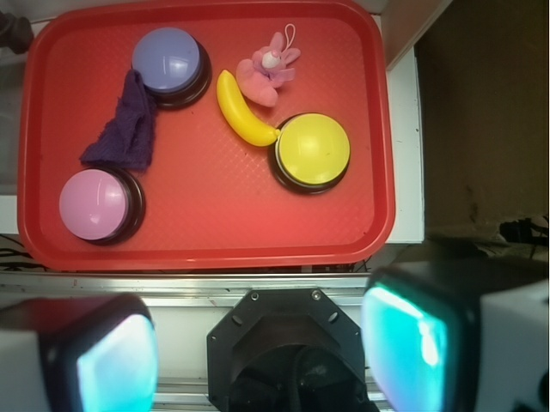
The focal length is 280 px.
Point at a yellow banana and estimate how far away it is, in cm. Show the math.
Position in the image: (241, 112)
Edge pixels: (216, 83), (268, 145)
Apparent size = sqrt((268 - 216)^2 + (145 - 83)^2) = 81 px
Physical size: about 8.2 cm
Distance from the camera = focal length * physical size / apparent size = 280 * 8.2 / 81 = 28.3 cm
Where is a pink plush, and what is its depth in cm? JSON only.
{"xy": [267, 68], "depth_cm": 27.8}
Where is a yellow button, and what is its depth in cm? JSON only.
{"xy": [312, 149], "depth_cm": 27.0}
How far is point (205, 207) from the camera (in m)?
0.302
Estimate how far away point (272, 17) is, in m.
0.314
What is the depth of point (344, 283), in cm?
28.6
